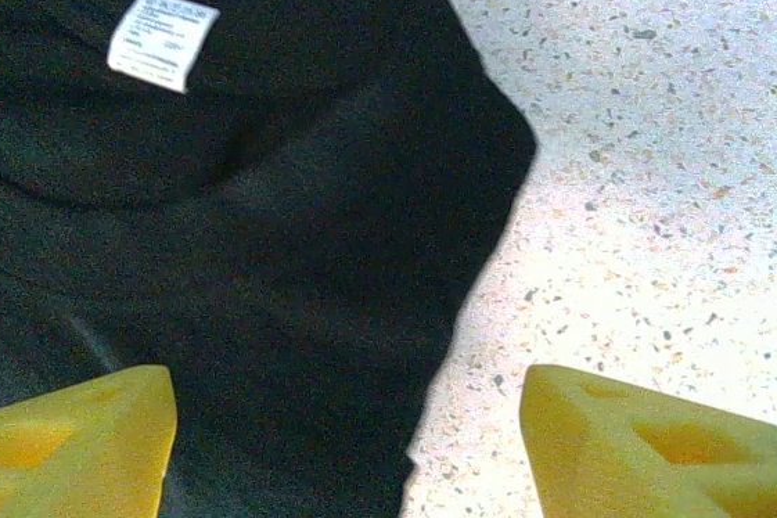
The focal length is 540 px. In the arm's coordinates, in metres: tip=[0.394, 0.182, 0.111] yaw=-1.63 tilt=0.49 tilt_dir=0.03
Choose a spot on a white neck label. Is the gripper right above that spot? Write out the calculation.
White neck label: at (164, 40)
Where the gripper would land: (358, 303)
Offset right in the picture ≈ -0.060 m
Offset up in the picture ≈ 0.085 m
Picture right, in the arm's axes = (cos(yaw), sin(yaw)) = (cos(-1.63), sin(-1.63)) = (-0.059, -0.998)
Picture up, in the arm's axes = (-sin(yaw), cos(yaw)) = (0.998, -0.059)
Move = offset right * picture right + offset up * picture up = -0.060 * (-0.059, -0.998) + 0.085 * (0.998, -0.059) = (0.088, 0.055) m
Target = tip + move = (0.394, 0.182) + (0.088, 0.055) = (0.482, 0.237) m
Length of the move = sqrt(0.088^2 + 0.055^2) = 0.104 m
Lined up (within 0.02 m)? 0.104 >= 0.02, so no
